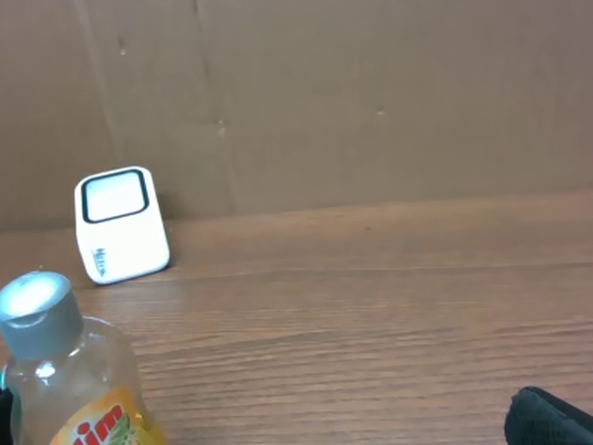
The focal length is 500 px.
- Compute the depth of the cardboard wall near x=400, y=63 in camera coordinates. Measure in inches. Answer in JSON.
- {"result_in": 21.9}
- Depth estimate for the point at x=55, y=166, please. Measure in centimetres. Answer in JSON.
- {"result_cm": 65.8}
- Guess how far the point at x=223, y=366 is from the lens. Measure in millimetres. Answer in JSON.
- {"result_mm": 382}
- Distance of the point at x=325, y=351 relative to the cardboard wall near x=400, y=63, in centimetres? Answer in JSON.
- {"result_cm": 33.7}
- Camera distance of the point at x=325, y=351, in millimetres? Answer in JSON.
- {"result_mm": 386}
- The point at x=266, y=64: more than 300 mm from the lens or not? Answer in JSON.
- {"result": true}
